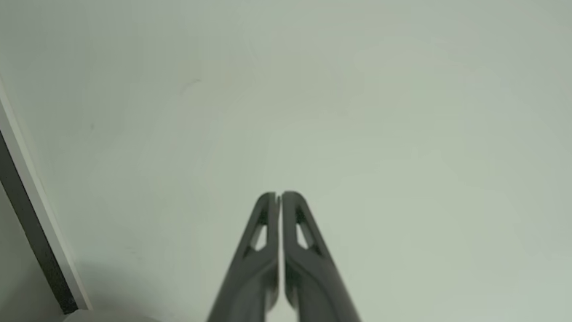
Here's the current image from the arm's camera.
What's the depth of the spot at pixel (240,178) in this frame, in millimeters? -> 655 millimeters
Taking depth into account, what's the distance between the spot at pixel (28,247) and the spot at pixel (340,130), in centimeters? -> 67.5 centimeters
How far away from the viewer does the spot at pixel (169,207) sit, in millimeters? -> 682 millimeters
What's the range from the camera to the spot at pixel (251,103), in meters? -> 0.589 meters
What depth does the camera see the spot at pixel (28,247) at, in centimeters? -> 70.2 centimeters
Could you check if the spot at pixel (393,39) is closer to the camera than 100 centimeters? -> yep
